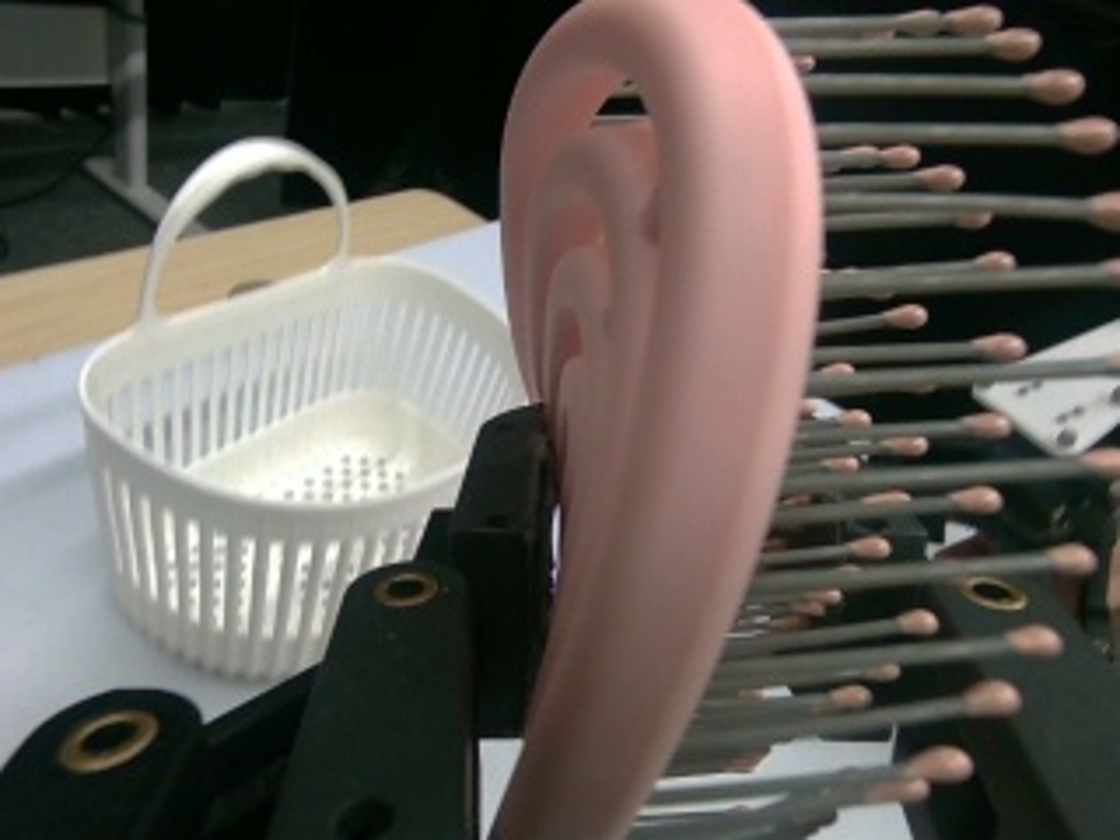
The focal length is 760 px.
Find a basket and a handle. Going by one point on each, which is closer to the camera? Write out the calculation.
Basket: at (288, 407), depth ≈ 33.5 cm
Handle: at (257, 155), depth ≈ 24.4 cm
Comparison: 24.4 < 33.5
Answer: handle
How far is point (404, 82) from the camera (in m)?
1.465
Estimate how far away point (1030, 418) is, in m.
0.306
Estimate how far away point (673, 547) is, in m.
0.045
